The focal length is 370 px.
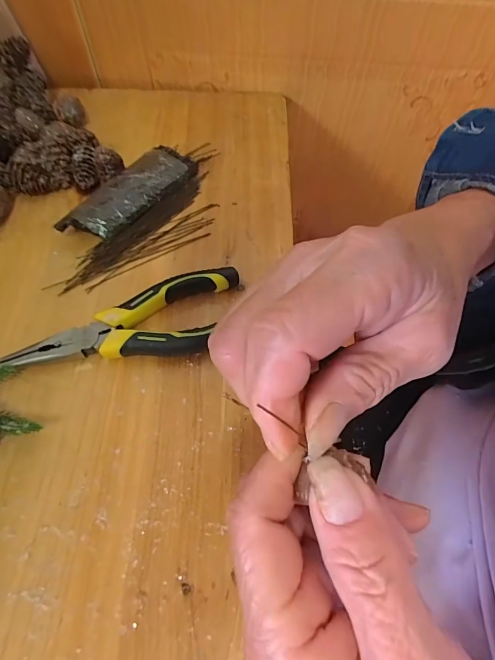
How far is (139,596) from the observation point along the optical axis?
0.573 ft

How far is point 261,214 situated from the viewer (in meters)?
0.30

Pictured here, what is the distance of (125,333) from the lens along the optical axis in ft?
0.74

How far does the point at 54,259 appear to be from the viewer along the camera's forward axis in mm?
267

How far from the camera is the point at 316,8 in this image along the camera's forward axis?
12.68 inches

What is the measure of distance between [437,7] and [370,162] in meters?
0.15

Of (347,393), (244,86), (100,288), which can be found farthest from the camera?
(244,86)

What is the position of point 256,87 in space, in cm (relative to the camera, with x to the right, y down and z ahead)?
(0.9, -25.2, 38.1)

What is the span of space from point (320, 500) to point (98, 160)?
285 millimetres

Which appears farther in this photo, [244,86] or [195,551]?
[244,86]

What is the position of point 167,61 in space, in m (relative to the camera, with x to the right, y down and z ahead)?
(-0.079, -0.267, 0.365)

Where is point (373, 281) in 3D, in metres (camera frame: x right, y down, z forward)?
(0.038, -0.015, 0.112)

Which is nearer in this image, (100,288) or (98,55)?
(100,288)

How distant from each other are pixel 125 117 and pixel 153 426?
12.26 inches

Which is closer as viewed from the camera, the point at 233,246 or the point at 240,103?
the point at 233,246

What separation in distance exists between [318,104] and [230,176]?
6.21 inches

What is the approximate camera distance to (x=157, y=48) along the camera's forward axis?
35.6 centimetres

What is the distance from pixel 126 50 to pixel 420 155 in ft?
1.10

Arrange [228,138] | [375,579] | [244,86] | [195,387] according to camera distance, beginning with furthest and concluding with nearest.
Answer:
[244,86], [228,138], [195,387], [375,579]

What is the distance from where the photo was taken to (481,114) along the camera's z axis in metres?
0.24

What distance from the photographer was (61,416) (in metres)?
0.21

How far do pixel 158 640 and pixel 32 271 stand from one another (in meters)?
0.23

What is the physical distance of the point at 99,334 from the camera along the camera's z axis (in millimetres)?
228
